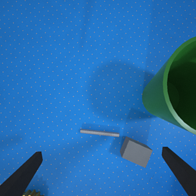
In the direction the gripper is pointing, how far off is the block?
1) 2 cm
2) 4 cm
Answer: 2) 4 cm
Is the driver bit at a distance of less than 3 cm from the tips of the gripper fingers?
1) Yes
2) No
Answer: 2) No
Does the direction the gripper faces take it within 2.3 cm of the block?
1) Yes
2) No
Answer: 2) No
